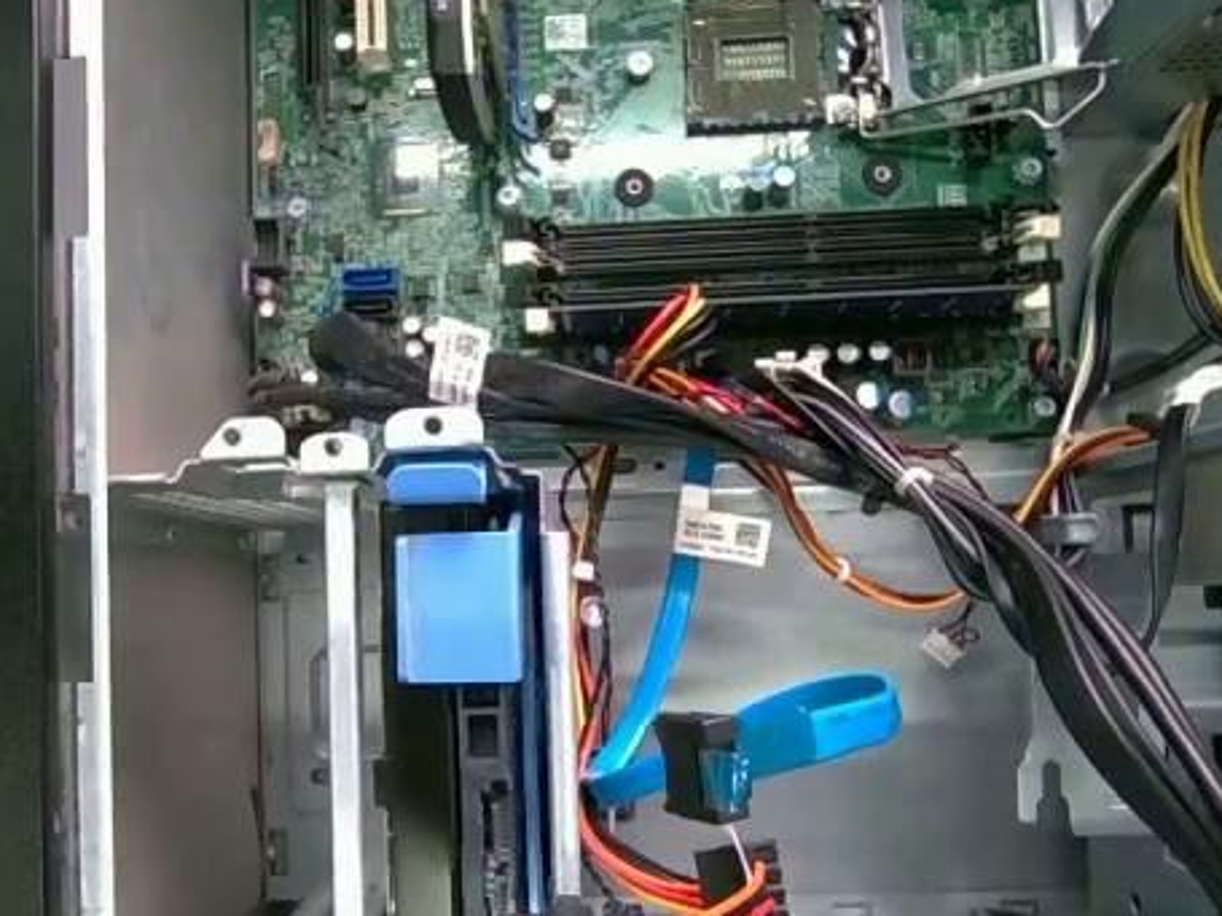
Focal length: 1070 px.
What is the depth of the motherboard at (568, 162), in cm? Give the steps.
Actual size ~ 24.4 cm
Edges: (253, 162), (1051, 162)
Size in pixels = 1051 - 253 = 798 px
Depth = focal length * actual size / size in pixels = 1070 * 24.4 / 798 = 32.7 cm
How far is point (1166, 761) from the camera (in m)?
0.208
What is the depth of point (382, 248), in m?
0.333
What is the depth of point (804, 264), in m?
0.316
